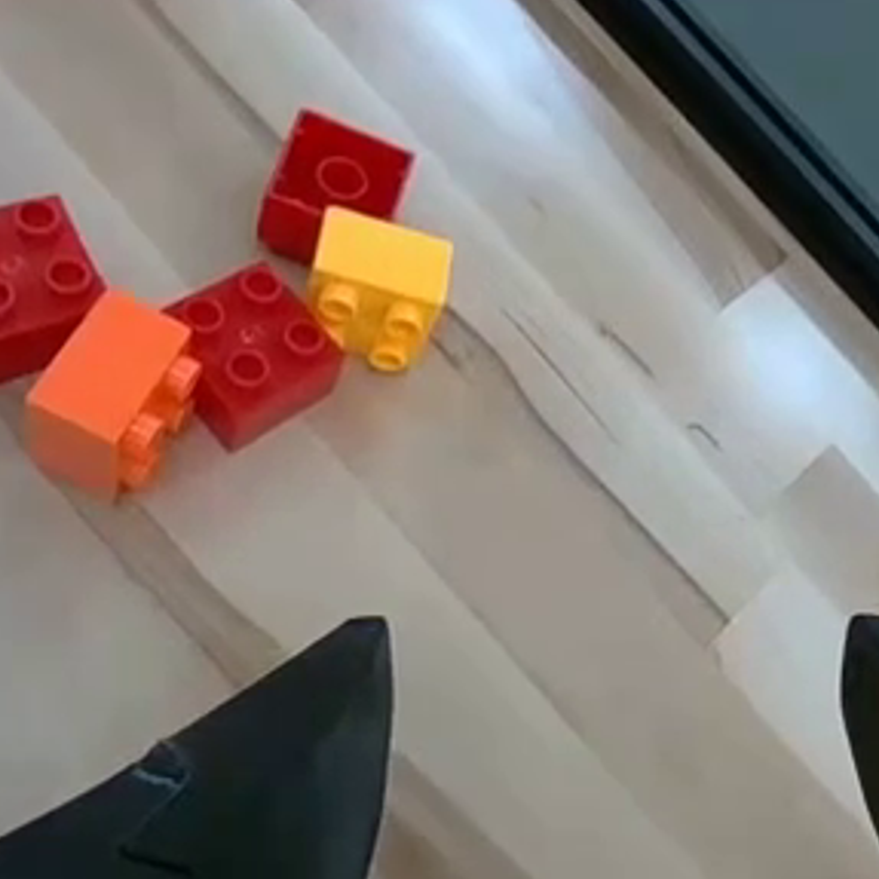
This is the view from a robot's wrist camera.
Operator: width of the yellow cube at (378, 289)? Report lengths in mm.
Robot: About 31 mm
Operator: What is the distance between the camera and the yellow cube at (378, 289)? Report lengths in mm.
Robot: About 236 mm
